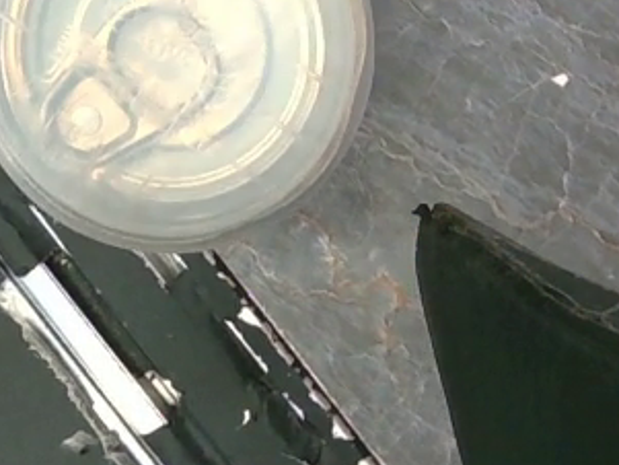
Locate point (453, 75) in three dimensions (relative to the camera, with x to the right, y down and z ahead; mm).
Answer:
(46, -52, 266)

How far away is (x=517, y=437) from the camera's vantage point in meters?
0.114

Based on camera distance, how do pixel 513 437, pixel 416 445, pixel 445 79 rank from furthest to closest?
1. pixel 416 445
2. pixel 445 79
3. pixel 513 437

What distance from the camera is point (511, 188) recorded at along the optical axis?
0.274 meters

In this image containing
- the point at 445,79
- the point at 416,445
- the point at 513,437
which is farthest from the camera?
the point at 416,445

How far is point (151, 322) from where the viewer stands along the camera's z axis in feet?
0.903

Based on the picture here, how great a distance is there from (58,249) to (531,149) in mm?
161

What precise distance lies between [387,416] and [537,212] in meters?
0.085

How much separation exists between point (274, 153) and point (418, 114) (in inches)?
5.96

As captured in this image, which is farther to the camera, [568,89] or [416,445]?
[416,445]

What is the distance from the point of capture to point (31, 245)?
0.876 feet

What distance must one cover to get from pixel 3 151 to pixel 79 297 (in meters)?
0.156

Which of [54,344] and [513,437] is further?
[54,344]

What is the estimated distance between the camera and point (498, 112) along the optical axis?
10.61 inches

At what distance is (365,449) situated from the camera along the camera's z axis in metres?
0.289

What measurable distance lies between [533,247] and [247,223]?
0.566 ft

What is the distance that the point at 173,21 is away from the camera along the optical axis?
12.0 cm

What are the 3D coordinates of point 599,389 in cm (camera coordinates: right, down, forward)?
(3.0, 1.6, 9.2)

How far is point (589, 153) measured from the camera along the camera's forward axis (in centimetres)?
27.4

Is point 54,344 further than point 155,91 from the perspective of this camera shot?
Yes

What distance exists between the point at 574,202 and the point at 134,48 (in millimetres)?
193

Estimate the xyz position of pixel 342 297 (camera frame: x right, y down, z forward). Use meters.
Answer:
(0.010, 0.021, 0.278)

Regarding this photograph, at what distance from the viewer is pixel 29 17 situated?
119mm
